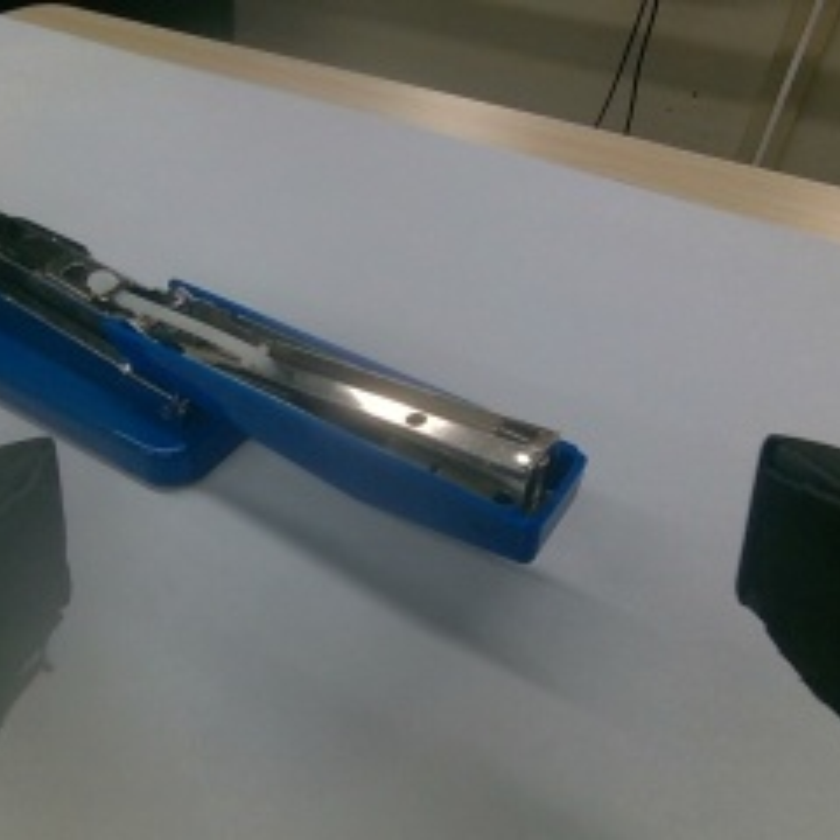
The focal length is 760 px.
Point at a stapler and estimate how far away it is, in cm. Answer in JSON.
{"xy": [204, 369], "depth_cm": 17.0}
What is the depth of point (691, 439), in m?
0.197
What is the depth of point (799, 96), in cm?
118.6
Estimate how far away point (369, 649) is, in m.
0.153
